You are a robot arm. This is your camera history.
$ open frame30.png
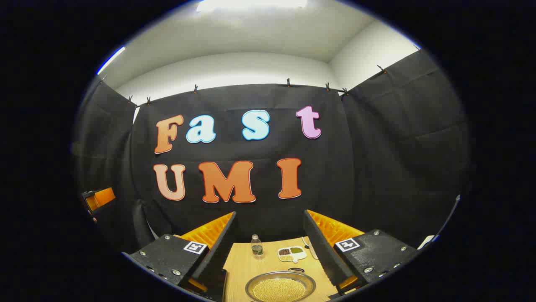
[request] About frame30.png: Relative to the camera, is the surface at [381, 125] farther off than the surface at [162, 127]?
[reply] nope
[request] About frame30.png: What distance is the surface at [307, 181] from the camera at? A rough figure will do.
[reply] about 84 centimeters
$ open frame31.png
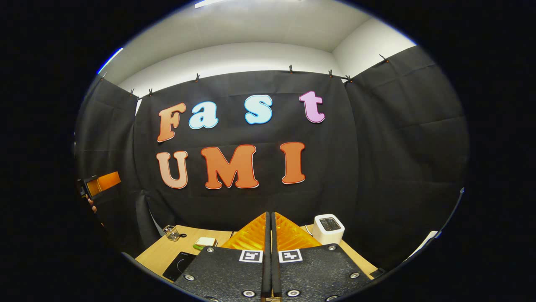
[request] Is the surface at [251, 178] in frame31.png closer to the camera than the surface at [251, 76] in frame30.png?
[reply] yep
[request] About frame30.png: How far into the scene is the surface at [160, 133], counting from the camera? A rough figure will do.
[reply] about 77 centimeters
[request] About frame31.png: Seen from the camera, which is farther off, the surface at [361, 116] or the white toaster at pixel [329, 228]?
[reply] the surface at [361, 116]
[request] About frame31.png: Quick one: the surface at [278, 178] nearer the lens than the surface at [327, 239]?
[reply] nope
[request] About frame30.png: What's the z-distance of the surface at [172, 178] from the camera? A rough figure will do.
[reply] about 75 centimeters
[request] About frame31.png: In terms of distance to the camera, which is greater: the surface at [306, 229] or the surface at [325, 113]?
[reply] the surface at [325, 113]
